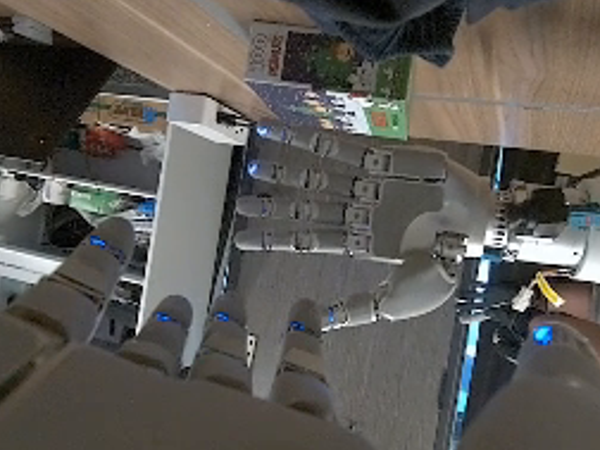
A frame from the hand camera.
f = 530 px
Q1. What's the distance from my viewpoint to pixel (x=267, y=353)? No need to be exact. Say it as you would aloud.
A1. two hundred seventeen centimetres

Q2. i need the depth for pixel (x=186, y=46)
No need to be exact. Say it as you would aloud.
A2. sixty-two centimetres

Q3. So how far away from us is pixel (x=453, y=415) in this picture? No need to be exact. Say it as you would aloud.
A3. one hundred ninety-five centimetres

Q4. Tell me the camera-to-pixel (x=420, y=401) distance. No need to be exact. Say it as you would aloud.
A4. one hundred ninety-nine centimetres

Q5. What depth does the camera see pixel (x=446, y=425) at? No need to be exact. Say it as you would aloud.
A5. one hundred ninety-five centimetres

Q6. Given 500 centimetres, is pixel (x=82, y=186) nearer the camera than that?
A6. yes

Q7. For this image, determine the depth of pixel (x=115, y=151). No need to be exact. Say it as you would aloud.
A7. two hundred sixteen centimetres

